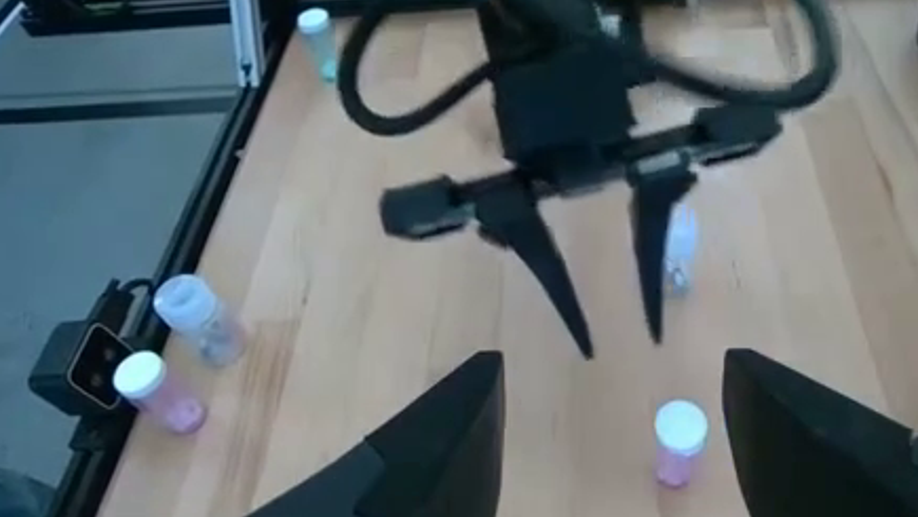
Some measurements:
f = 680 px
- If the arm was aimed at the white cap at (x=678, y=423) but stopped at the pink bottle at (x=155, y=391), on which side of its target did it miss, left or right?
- Left.
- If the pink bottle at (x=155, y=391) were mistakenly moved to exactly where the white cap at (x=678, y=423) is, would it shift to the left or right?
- Right.
